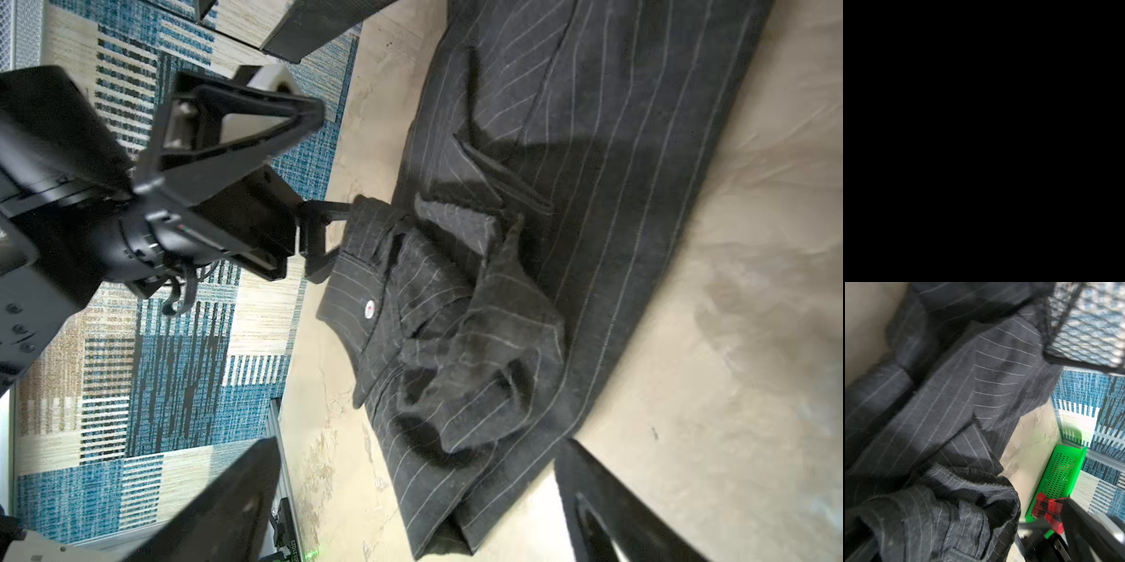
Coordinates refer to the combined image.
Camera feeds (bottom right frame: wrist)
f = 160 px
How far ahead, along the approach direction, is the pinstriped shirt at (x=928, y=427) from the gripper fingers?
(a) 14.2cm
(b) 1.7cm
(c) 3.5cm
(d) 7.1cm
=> c
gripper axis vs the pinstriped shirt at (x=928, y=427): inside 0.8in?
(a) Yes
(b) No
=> b
